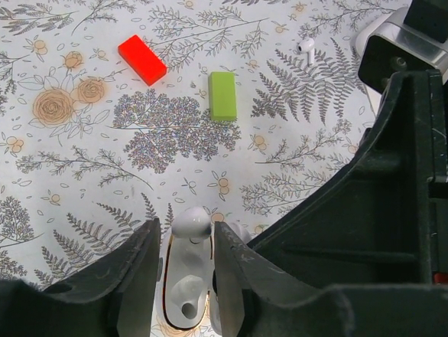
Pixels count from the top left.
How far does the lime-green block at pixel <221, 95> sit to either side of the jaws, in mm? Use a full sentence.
The TCP must translate sideways to align with the lime-green block at pixel <221, 95>, by 34 mm to the right.
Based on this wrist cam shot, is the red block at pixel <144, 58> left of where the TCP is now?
yes
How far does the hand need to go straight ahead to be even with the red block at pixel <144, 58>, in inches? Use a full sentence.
Along the gripper's pointing direction, the red block at pixel <144, 58> lies ahead of the fingertips by 9.4 in.
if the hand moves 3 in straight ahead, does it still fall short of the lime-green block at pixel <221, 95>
yes
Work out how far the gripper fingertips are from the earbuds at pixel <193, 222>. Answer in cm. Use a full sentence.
Right now, the earbuds at pixel <193, 222> is 0.5 cm from the gripper tips.
